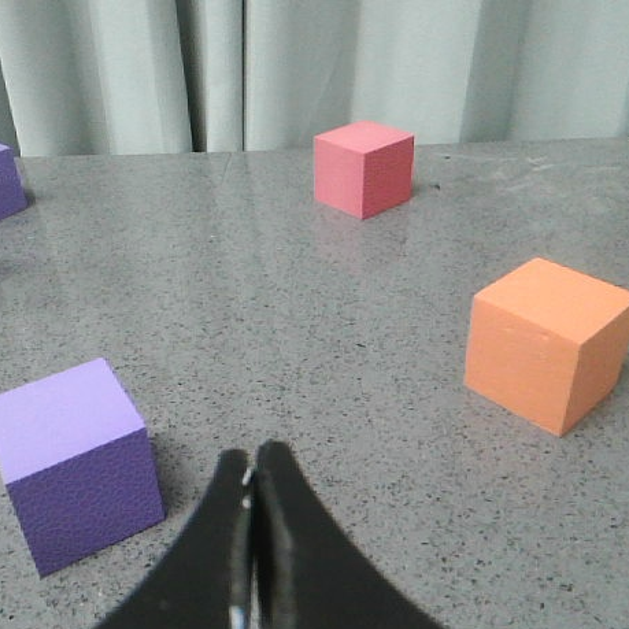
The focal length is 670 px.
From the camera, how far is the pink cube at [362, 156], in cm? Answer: It's roughly 54.9 centimetres from the lens.
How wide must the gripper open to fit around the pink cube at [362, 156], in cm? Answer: 8.3 centimetres or so.
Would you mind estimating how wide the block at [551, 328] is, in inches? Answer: Best guess: 3.4 inches.
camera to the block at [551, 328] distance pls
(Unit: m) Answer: It's about 0.332 metres away.
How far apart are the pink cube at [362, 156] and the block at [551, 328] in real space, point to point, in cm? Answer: The distance is about 26.2 centimetres.
